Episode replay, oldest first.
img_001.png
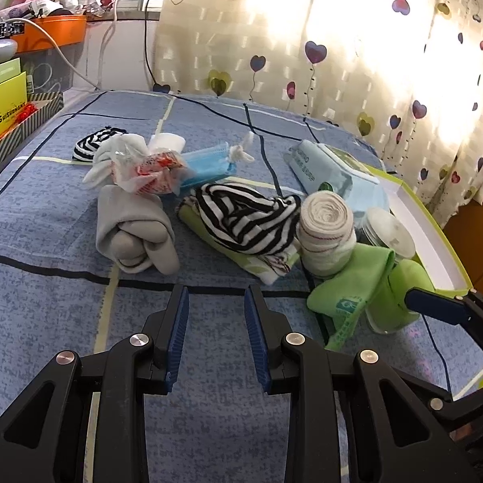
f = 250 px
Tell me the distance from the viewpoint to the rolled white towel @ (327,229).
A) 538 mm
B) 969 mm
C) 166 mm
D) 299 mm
C
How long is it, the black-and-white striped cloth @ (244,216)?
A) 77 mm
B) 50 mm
A
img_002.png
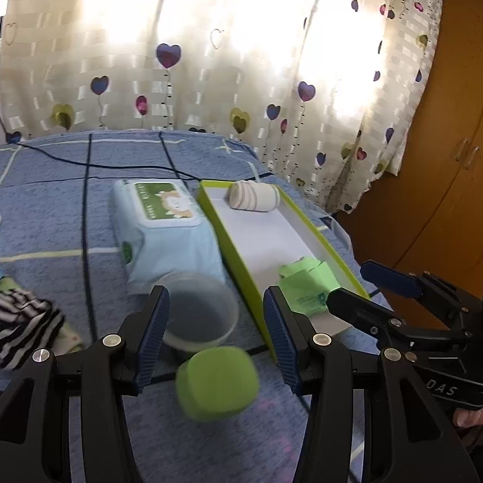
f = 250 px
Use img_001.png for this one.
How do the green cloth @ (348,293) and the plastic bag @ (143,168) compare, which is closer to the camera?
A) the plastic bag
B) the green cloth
B
